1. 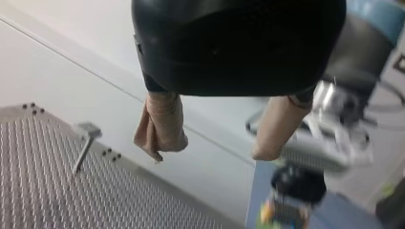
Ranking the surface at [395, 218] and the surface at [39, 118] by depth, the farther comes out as the surface at [395, 218].
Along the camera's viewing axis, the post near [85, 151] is 61.7cm out.
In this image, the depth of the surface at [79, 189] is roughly 57.5cm.
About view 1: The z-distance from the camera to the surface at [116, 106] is 120.8cm.
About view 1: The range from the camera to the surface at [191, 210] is 71.2cm.
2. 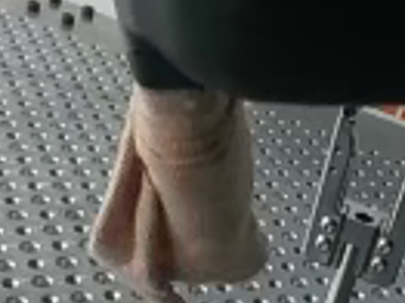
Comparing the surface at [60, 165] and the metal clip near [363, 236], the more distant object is the surface at [60, 165].
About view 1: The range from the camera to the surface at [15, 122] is 66.5cm.
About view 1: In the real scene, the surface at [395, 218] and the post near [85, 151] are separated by 114.7cm, point to point.
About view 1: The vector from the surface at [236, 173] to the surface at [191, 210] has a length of 53.0cm.
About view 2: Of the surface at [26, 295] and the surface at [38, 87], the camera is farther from the surface at [38, 87].
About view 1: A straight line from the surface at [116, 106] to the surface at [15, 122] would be 55.0cm long.
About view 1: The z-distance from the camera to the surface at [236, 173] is 121.5cm.
